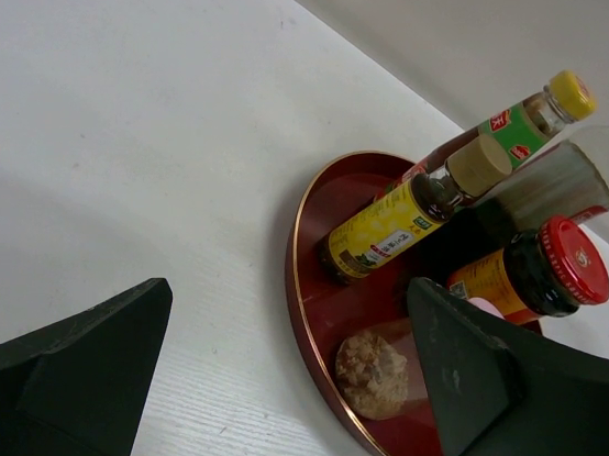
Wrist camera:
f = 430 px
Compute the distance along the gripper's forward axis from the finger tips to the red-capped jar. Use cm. The red-capped jar is 8.1 cm ahead.
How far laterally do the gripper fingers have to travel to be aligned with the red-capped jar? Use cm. I'd say 17.0 cm right.
